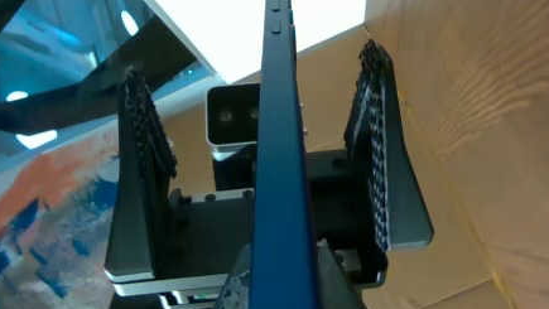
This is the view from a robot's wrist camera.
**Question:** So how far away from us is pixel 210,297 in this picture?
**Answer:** ~17.1 centimeters.

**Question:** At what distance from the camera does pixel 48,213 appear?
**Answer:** ~94.7 centimeters.

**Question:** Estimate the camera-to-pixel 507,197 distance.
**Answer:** ~60.0 centimeters.

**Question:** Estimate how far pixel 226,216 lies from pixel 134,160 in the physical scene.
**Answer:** ~6.6 centimeters.

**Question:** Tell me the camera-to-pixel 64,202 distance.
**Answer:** ~94.6 centimeters.

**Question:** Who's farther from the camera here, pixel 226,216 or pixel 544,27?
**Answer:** Pixel 544,27.

